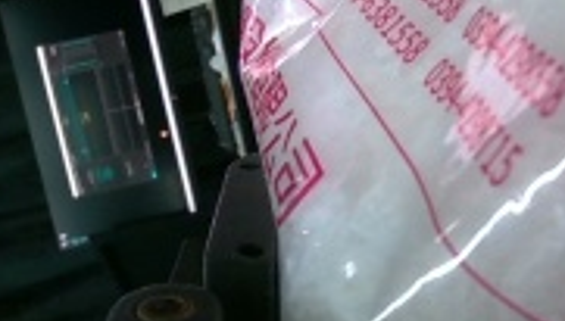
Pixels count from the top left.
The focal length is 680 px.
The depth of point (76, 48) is 1.722 m.
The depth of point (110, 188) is 1.773 m.
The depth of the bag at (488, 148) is 0.070 m.
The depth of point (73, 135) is 1.754 m.
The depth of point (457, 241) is 0.070 m.
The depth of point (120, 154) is 1.757 m.
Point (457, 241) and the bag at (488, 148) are 0.010 m apart.
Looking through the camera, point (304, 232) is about 0.090 m away.
